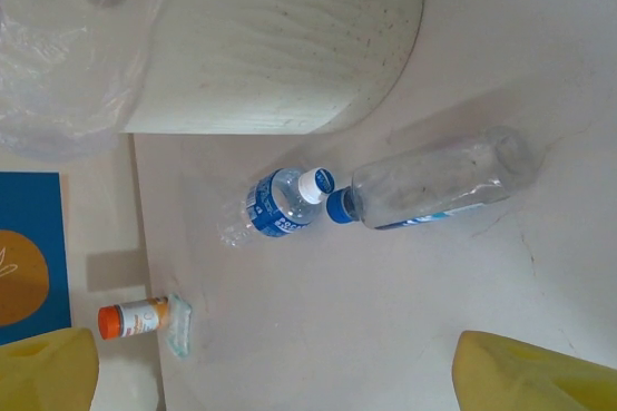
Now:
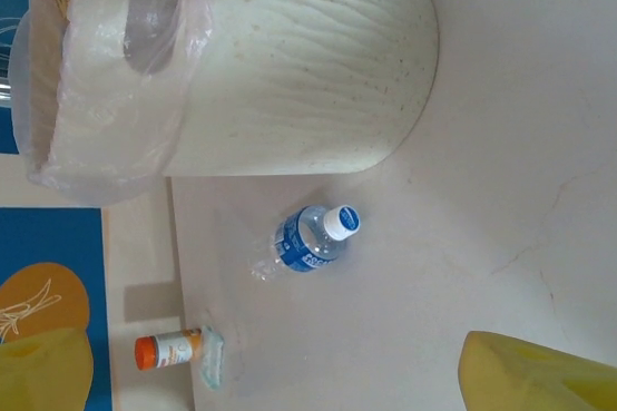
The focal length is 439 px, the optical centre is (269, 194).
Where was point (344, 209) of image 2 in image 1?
[320, 172]
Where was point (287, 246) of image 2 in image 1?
[260, 210]
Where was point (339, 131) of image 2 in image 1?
[317, 86]
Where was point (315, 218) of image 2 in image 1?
[288, 182]
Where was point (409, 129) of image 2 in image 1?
[389, 87]
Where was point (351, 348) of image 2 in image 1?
[324, 313]
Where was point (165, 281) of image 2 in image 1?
[129, 248]
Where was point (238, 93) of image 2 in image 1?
[210, 36]
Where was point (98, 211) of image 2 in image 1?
[56, 175]
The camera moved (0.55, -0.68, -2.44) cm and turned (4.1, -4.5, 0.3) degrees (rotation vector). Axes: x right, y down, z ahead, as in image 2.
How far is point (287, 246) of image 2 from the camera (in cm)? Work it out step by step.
Same point in image 1: (260, 210)
Lens distortion: small
Without the rotation = (260, 210) rotated by (-4.1, 4.5, -0.3) degrees = (295, 242)
Parallax in x = 295 - 287 = 8 px, too small to triangulate
Depth ~ 45.6 cm
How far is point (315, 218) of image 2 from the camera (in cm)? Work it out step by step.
Same point in image 1: (288, 182)
Lens distortion: small
Without the rotation = (288, 182) rotated by (-4.1, 4.5, -0.3) degrees = (323, 213)
Parallax in x = 323 - 315 = 8 px, too small to triangulate
Depth ~ 44.7 cm
